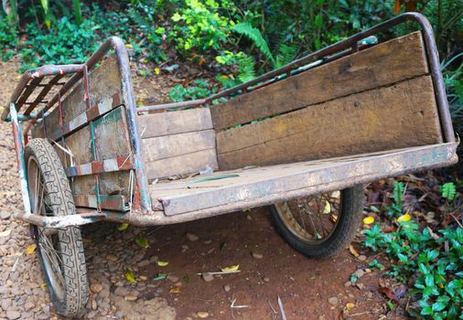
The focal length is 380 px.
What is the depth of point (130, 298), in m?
2.502
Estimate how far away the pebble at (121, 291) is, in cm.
254.1
